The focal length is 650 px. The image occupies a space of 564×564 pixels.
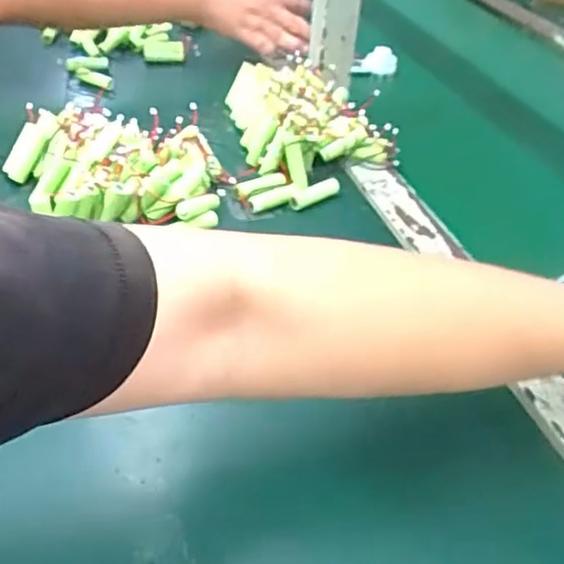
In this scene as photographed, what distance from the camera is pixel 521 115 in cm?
82.4

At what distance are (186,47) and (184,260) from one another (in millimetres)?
647

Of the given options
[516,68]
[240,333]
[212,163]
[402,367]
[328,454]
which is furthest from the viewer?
[516,68]

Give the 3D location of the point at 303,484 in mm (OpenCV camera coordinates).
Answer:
(12, 120, 391)

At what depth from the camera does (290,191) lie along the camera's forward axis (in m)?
0.577

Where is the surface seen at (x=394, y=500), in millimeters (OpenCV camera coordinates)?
(66, 129, 389)

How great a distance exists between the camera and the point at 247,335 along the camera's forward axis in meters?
0.302

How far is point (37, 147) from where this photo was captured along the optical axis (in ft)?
1.879

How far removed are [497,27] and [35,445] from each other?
1.054 metres

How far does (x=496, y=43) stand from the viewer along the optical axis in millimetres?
1123

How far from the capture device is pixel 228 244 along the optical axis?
0.306 m

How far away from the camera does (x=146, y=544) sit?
1.112 ft

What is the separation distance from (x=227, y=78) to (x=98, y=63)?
0.561 feet

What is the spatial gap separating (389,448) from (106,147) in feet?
1.101

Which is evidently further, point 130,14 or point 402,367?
point 130,14

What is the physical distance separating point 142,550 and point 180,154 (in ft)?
1.151

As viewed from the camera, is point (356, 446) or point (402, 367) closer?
point (402, 367)

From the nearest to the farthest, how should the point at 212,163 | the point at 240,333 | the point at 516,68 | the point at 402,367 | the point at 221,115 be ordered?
the point at 240,333 < the point at 402,367 < the point at 212,163 < the point at 221,115 < the point at 516,68

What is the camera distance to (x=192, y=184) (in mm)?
549

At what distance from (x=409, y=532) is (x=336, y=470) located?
5.5 cm

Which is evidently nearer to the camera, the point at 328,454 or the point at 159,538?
the point at 159,538

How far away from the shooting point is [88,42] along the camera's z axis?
32.75 inches

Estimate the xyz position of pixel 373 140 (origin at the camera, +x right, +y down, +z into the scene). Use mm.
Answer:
(92, -143, 657)
